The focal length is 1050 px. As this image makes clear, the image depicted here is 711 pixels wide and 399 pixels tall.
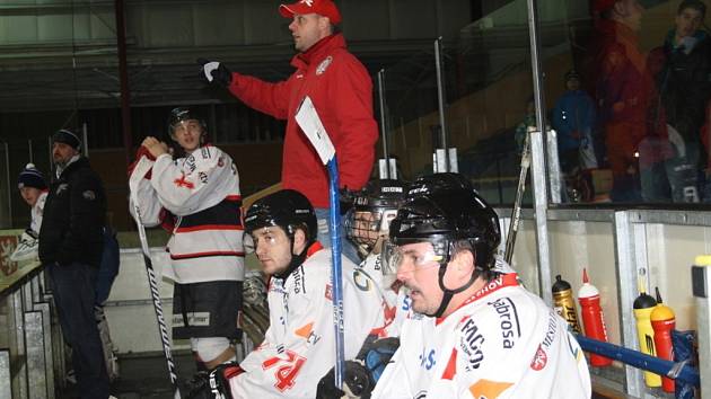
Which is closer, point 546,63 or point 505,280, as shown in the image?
point 505,280

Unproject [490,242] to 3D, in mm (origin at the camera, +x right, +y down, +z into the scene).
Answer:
(301, 97, 2344)

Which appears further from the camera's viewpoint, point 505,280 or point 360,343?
point 360,343

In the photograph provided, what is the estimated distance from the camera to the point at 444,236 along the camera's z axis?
7.64 feet

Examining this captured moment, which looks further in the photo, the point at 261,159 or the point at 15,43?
the point at 261,159

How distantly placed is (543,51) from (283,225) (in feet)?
4.78

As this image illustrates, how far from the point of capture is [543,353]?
2150 millimetres

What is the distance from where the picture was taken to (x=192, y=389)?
3629 mm

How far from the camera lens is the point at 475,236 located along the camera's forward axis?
234cm

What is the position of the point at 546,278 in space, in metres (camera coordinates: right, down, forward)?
(0.79, 0.33, 4.32)

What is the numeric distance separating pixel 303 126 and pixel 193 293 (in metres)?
2.23

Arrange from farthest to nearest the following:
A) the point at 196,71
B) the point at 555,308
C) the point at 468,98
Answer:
the point at 196,71 > the point at 468,98 > the point at 555,308

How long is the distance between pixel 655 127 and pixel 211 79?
257cm

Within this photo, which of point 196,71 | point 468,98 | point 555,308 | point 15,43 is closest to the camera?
point 555,308

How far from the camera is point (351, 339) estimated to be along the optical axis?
138 inches

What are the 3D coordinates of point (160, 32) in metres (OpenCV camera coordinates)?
(-2.54, -2.19, 13.69)

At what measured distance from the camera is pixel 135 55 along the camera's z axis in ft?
44.3

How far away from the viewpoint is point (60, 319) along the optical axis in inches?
242

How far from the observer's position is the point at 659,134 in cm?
352

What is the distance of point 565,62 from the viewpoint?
4.25 m

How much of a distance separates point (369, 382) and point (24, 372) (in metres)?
2.69

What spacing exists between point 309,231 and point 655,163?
1215 millimetres

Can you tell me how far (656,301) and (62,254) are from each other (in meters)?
3.76
